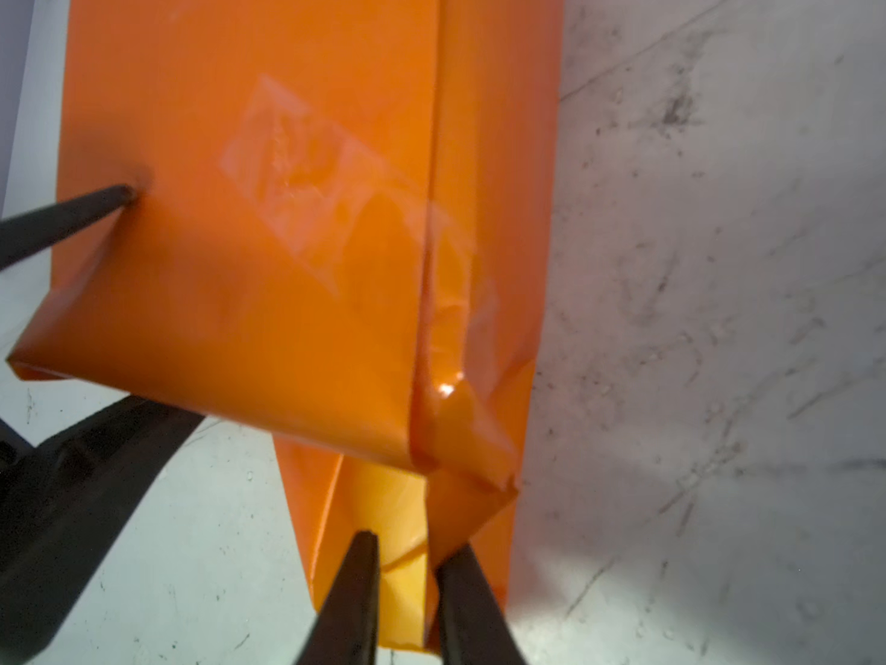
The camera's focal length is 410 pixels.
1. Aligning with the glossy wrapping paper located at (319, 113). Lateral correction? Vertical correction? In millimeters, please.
15 millimeters left, 86 millimeters up
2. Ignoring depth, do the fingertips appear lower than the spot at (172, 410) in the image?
yes
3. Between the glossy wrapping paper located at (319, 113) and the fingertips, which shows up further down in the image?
the fingertips
